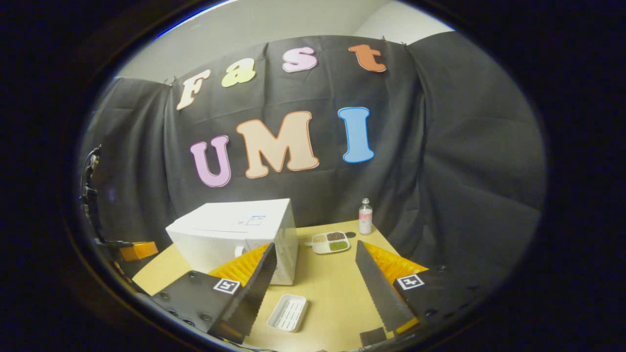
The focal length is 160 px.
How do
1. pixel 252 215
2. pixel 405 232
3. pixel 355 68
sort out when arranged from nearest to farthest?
pixel 252 215 → pixel 355 68 → pixel 405 232

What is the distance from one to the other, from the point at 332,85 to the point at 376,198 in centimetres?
70.7

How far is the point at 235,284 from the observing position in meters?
0.063

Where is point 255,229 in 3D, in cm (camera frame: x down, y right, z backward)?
(14.8, -15.4, -38.4)

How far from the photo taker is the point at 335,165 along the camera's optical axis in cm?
75.2

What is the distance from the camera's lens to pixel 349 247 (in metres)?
0.585

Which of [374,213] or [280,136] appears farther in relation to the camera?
[374,213]

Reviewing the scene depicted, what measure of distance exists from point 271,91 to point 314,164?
48.8 cm

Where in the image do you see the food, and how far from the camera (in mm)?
(337, 246), 592 mm

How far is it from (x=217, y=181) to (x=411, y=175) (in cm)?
106.2

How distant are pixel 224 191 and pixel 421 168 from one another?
1.105m

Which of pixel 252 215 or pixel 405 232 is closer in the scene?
pixel 252 215

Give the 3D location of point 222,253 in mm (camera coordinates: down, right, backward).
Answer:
(239, -260, -353)

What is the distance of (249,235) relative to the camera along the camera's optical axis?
1.138 feet

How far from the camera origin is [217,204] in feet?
2.058

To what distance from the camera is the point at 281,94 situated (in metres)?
0.671

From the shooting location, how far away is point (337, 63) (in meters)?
0.619

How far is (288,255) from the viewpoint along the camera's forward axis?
1.420 ft
